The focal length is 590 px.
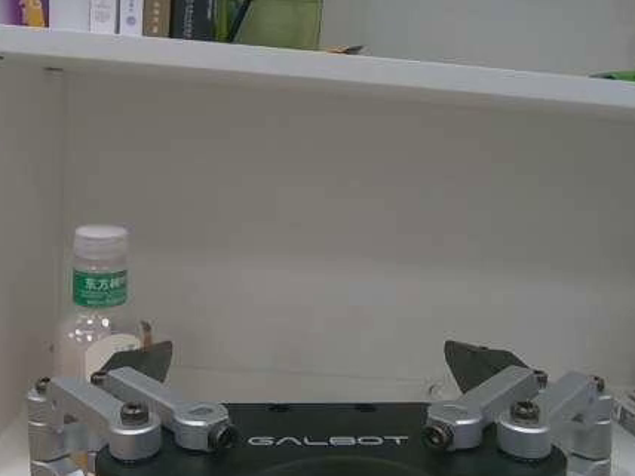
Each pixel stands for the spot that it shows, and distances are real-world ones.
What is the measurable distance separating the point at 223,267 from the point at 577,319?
0.431m

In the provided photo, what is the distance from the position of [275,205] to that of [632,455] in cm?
44.4

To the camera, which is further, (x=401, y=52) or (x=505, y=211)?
(x=505, y=211)

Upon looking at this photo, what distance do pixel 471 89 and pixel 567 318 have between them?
0.419m

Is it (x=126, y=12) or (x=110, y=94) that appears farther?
(x=110, y=94)

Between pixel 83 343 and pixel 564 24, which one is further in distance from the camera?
pixel 564 24

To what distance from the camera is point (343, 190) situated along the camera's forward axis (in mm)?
665

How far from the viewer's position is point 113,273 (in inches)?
17.15

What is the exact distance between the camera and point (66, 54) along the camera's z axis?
0.378 m

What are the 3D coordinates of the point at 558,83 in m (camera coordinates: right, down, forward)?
(0.169, -0.109, 0.417)

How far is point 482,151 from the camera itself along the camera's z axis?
672mm

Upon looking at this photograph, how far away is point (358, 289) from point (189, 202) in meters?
0.220

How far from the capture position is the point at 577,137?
0.680 metres

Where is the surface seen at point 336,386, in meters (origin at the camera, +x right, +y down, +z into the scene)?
(0.020, 0.172, 0.688)

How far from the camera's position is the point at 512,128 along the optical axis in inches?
26.38

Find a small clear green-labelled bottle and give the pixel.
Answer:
(98, 301)

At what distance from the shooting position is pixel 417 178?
0.671m

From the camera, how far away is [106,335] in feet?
1.426
